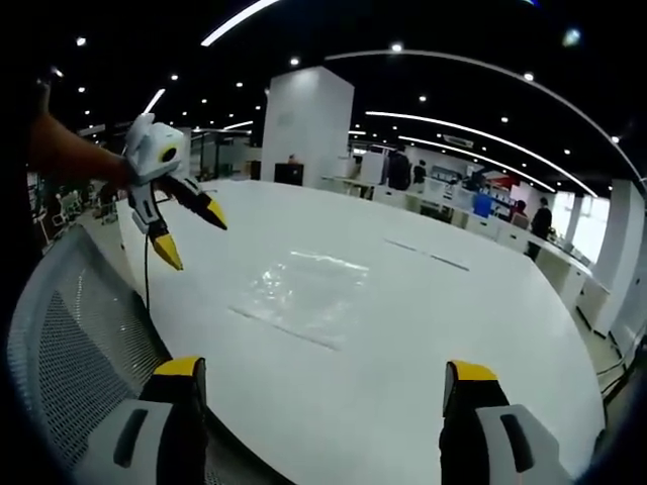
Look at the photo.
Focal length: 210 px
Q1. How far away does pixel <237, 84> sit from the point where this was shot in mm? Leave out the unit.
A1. 3042

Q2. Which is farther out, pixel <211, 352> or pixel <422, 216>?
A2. pixel <422, 216>

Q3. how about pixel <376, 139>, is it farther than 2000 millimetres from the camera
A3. yes

